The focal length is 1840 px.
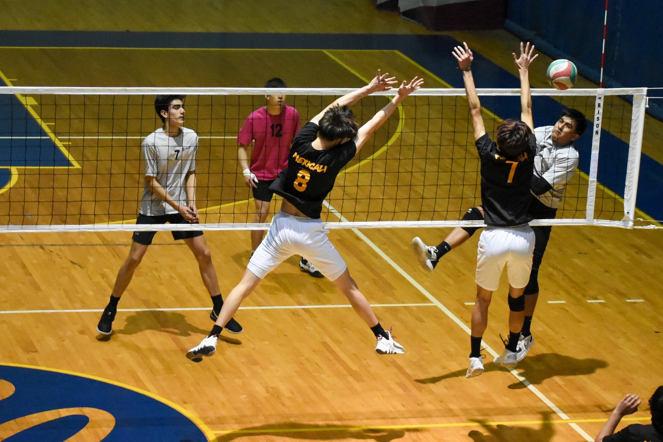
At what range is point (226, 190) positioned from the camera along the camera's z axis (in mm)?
25437

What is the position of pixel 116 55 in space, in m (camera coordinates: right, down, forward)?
(-4.27, -3.28, 36.47)

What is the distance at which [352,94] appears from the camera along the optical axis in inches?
583

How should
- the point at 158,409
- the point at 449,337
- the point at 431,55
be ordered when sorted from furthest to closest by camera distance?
the point at 431,55 → the point at 449,337 → the point at 158,409

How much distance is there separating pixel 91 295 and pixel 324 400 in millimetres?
4219

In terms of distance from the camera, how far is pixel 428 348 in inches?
706

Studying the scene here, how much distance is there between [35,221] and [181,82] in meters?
11.6

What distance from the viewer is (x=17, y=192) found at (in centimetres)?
2417

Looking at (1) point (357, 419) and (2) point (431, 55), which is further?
(2) point (431, 55)

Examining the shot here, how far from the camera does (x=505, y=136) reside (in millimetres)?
14234

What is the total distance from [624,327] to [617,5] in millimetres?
15589

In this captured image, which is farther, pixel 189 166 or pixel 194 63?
pixel 194 63

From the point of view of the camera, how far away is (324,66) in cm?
3634

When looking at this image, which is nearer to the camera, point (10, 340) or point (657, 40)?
point (10, 340)

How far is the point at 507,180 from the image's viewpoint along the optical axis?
14602mm

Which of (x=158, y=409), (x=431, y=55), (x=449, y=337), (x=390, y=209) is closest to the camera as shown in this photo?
(x=158, y=409)

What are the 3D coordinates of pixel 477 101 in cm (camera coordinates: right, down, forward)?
(116, -95, 1466)

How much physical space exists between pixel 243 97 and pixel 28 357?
1720cm

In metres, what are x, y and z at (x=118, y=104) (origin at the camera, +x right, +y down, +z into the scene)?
(-3.64, -2.00, 31.47)

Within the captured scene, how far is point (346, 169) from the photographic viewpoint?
26766 mm

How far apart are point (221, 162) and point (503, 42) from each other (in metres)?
14.1

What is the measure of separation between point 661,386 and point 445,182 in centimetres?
1560

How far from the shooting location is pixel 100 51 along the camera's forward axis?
3703 centimetres
